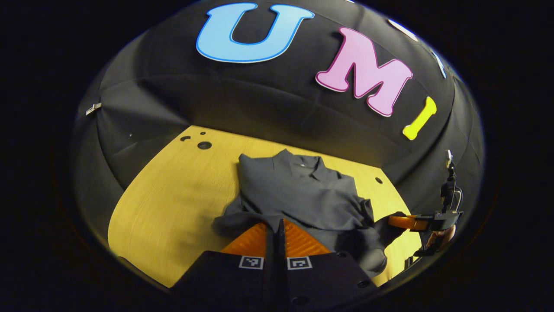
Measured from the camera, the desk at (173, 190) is 0.281 meters away.
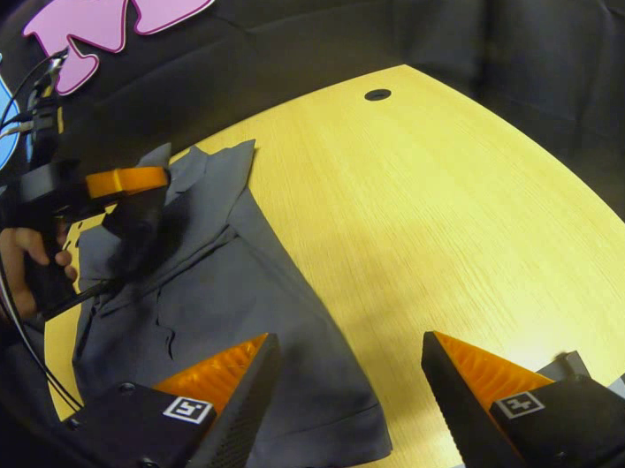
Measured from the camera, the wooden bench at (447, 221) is 0.277 meters away.
